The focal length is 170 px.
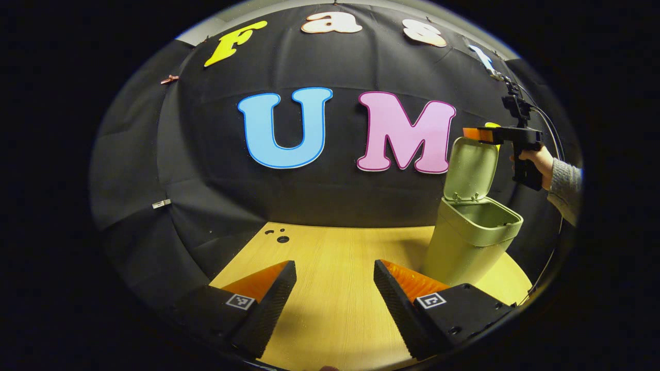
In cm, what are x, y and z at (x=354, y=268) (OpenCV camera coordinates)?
(7.8, 28.6, 48.5)

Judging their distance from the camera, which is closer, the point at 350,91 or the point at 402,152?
the point at 350,91

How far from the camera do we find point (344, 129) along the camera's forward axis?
0.48 metres

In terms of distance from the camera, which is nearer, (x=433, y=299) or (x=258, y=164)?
(x=433, y=299)

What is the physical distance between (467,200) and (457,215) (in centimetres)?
15.9

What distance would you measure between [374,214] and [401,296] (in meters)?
0.58

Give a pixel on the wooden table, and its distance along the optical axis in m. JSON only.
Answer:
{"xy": [334, 309], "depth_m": 0.323}

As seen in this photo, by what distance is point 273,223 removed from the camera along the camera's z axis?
30.51 inches

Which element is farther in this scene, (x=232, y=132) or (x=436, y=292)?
(x=232, y=132)

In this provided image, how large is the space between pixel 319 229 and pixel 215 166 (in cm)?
56.3

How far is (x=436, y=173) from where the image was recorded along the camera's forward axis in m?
0.51

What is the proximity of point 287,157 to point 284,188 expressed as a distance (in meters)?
0.15

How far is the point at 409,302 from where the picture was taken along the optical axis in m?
0.07

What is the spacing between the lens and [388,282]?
0.10 m

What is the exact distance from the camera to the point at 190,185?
559 mm

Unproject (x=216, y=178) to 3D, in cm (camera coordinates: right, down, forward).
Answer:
(-50.5, -6.5, 60.2)

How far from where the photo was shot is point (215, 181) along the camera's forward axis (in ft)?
2.00

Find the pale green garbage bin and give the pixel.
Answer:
(472,236)

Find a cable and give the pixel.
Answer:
[550,124]

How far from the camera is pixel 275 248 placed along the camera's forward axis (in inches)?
23.27
